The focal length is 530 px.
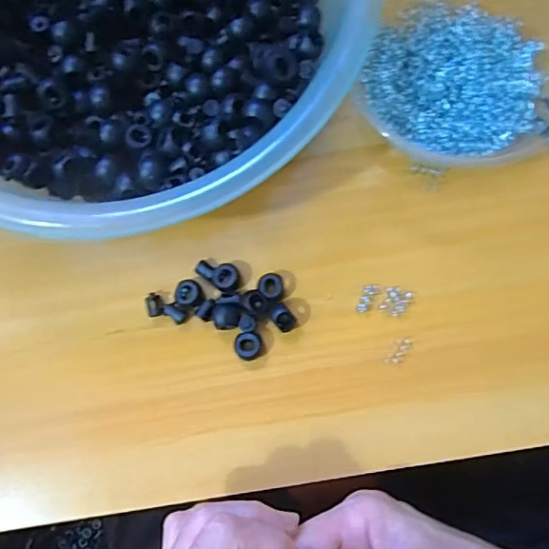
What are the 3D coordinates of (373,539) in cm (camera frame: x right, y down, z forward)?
(4.9, 13.0, 25.8)

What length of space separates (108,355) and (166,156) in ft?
0.410

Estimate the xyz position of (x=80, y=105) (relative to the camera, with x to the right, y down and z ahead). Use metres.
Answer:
(-0.114, -0.100, 0.314)

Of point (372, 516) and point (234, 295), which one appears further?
point (234, 295)

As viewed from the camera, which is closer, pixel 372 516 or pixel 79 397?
pixel 372 516

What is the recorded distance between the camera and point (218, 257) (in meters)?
0.336

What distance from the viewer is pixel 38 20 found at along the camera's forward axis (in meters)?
0.301

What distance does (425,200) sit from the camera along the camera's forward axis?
1.093 feet

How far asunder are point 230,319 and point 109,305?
0.078 metres

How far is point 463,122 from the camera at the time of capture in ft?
1.029

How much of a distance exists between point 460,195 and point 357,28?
0.406 ft

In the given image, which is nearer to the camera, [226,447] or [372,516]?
[372,516]

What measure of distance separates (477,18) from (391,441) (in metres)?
0.259

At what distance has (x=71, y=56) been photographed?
31.0cm

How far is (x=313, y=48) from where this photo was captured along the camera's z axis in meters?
0.291

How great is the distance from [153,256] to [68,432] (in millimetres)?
118

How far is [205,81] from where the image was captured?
1.005ft

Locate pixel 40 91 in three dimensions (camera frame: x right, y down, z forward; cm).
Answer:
(-13.0, -10.2, 29.7)

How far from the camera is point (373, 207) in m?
0.340

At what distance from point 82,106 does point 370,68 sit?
17.2 centimetres

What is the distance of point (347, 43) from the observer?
26.3 centimetres
